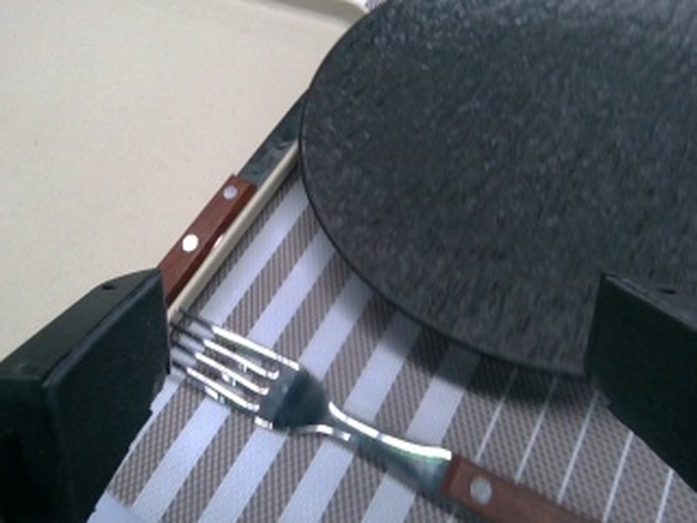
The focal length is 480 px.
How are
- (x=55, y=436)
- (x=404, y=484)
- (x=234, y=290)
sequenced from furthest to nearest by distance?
(x=234, y=290) → (x=404, y=484) → (x=55, y=436)

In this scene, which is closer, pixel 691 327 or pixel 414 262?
pixel 691 327

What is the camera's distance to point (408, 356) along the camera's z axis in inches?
6.73

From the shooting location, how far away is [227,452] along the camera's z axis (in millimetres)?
161

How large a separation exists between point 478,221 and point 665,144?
84 mm

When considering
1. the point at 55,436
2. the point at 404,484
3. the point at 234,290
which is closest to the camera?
the point at 55,436

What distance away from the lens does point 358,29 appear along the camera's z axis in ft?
0.74

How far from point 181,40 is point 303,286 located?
0.573 feet

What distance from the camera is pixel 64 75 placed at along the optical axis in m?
0.26

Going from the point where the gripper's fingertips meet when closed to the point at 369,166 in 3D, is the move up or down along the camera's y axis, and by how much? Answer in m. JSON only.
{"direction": "up", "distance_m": 0.045}

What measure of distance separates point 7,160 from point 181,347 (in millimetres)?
150

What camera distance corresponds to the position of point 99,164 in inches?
8.95

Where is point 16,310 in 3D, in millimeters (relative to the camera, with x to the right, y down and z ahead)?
(-140, 21, 194)

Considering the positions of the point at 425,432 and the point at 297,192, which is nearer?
the point at 425,432

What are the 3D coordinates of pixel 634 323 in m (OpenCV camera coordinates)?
(0.049, 0.011, 0.083)

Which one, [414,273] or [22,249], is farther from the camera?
[22,249]

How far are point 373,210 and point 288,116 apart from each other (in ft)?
0.24

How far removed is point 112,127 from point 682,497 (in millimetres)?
279

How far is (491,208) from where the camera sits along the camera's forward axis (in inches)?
7.26

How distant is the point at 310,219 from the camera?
0.20 m

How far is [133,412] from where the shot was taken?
0.08m

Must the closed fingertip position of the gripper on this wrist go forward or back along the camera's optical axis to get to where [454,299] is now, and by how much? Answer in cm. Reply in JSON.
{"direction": "forward", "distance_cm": 4.7}

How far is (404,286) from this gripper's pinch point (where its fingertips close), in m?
0.05

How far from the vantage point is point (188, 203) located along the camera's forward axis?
0.21 meters

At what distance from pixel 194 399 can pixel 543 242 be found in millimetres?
139

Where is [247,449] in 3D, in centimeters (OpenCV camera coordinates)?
(-3.5, 6.4, 16.1)

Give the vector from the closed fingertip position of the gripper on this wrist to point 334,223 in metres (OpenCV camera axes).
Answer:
(-0.010, -0.020, 0.062)
